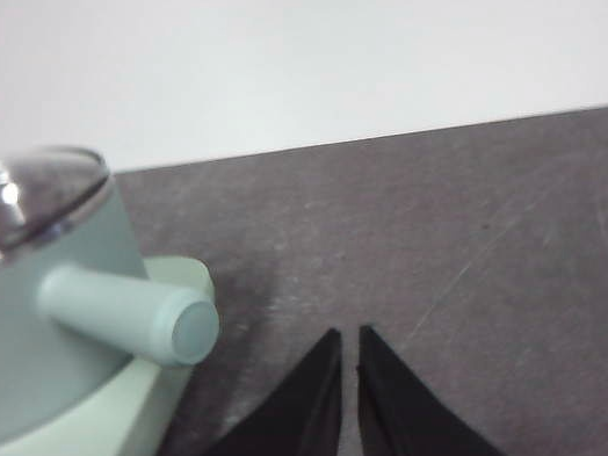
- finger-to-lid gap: 0.29 m.
